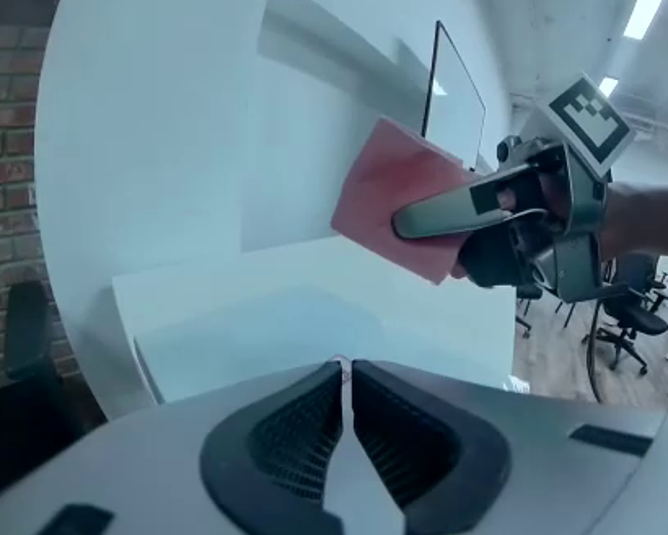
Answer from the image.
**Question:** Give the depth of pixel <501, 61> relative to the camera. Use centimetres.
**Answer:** about 211.8 cm

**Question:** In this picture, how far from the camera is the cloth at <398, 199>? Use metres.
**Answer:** about 0.175 m

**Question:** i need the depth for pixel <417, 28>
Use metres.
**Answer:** about 0.814 m

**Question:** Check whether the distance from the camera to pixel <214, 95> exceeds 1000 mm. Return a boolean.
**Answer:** false

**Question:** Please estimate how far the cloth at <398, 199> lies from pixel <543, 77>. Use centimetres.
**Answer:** about 450.3 cm

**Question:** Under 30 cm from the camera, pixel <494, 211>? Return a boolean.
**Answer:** true

